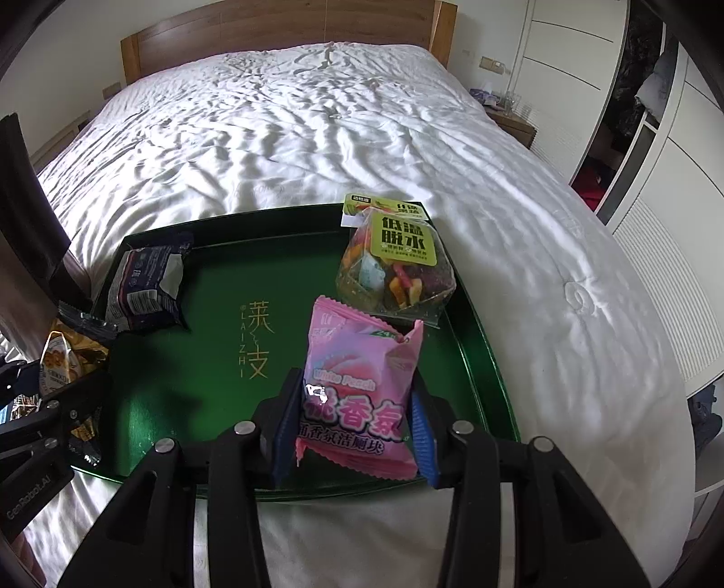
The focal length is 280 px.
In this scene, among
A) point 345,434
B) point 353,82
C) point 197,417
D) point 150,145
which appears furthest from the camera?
point 353,82

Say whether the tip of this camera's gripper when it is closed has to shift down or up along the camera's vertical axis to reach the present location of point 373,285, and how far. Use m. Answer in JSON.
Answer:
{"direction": "up", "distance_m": 0.047}

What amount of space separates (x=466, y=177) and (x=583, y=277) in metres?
0.20

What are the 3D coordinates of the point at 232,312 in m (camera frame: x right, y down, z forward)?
(-0.092, 0.007, 0.199)

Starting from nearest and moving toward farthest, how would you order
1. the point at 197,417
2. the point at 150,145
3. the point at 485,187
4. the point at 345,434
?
the point at 345,434
the point at 197,417
the point at 485,187
the point at 150,145

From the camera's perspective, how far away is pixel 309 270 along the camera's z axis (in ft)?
0.74

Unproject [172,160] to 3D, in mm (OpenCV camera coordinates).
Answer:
(-287, -227, 332)

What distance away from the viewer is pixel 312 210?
232mm

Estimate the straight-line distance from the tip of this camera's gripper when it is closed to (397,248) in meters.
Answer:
0.08

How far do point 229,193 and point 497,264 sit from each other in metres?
0.29

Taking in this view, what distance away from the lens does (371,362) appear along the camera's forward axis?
0.10 metres

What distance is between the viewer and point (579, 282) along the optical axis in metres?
0.23

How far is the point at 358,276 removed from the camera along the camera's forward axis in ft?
0.57

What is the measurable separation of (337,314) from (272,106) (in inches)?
23.20

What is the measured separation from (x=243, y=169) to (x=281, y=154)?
63 mm

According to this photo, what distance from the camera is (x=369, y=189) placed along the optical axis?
0.29 m

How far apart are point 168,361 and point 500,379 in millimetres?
230

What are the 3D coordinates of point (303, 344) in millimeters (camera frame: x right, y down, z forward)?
(-34, 29, 190)

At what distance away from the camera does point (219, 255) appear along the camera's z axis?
0.749 feet

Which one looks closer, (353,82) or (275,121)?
(275,121)

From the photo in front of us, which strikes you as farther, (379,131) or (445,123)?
(445,123)

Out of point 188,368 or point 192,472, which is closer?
point 192,472

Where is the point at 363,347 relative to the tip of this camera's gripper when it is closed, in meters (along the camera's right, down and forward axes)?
(0.003, -0.020, -0.024)

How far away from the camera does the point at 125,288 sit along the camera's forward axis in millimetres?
168

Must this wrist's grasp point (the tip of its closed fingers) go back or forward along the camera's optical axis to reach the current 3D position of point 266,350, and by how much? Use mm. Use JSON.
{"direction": "forward", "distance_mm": 56}

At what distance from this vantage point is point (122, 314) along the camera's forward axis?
0.17 metres

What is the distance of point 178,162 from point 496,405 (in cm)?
48.5
